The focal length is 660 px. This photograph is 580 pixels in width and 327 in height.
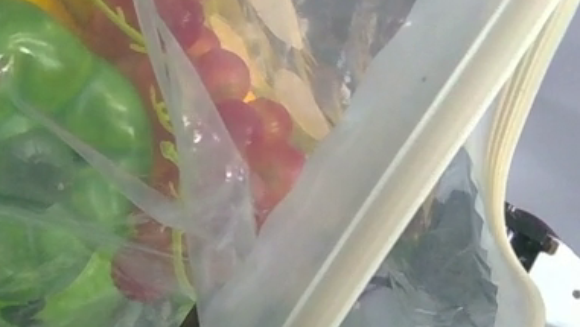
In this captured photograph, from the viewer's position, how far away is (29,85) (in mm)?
168

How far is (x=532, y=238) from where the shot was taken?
1.599ft

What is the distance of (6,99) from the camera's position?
0.168 meters

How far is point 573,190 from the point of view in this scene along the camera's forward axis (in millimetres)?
757

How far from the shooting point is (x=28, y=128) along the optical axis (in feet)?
0.559
